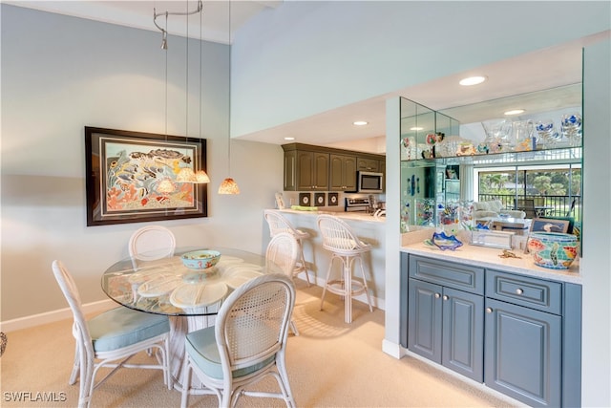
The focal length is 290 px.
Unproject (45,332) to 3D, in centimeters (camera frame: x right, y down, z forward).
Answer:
(-253, 124, 284)

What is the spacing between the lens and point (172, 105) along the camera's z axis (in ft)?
11.9

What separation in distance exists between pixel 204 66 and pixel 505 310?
4.10 meters

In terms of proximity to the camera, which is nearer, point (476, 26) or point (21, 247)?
point (476, 26)

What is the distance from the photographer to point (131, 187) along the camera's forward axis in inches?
134

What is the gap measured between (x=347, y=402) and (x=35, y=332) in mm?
3020

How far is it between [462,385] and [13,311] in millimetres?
4075

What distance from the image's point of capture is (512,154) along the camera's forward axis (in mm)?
2150

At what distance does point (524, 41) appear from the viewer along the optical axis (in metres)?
1.58

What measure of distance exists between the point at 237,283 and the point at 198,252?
78 cm

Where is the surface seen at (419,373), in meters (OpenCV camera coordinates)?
(0.86, 1.28, 2.21)

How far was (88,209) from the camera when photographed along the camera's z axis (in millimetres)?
3145

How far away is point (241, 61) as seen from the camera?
387 centimetres

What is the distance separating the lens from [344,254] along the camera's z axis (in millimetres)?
3053

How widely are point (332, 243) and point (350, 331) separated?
886 mm

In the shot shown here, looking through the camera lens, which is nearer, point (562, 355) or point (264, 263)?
point (562, 355)

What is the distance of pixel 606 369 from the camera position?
1.51 metres

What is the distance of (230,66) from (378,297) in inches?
142

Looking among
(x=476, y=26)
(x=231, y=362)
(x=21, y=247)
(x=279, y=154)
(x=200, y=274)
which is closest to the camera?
(x=231, y=362)

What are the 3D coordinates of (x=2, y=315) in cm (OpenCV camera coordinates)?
(-294, 108, 284)

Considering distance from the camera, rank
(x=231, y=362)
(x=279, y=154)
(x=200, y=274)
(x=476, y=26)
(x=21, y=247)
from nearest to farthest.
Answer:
(x=231, y=362), (x=476, y=26), (x=200, y=274), (x=21, y=247), (x=279, y=154)

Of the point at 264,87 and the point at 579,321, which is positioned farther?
the point at 264,87

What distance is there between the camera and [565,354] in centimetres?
164
